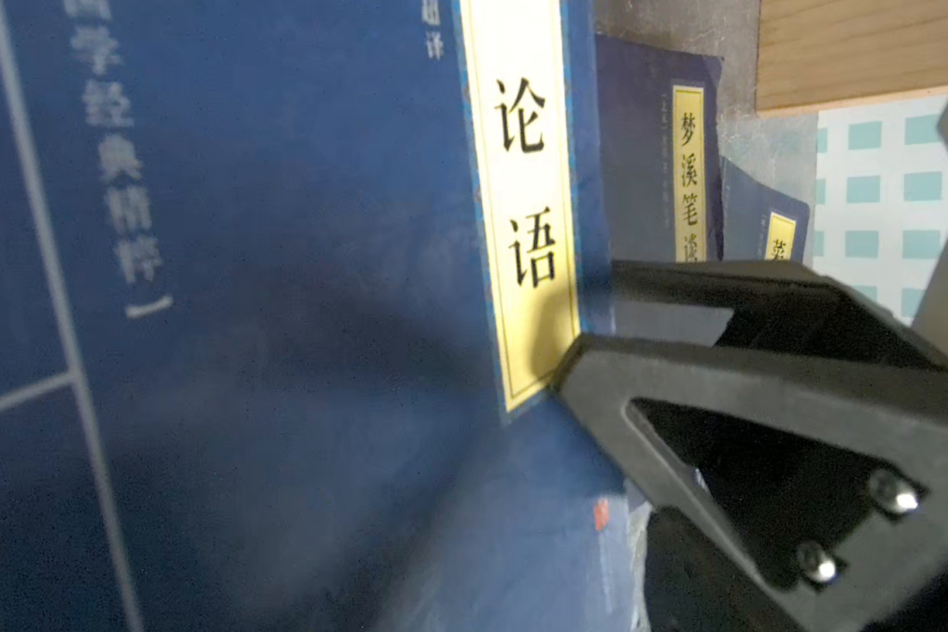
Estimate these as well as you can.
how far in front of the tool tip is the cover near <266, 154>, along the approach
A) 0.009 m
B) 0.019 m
B)
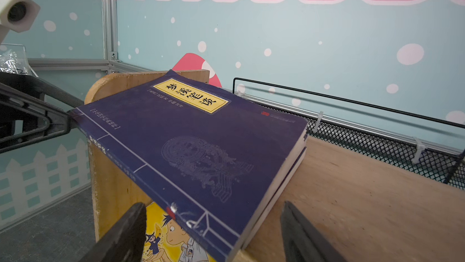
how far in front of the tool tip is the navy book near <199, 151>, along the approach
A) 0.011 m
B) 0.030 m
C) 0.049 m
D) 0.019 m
C)
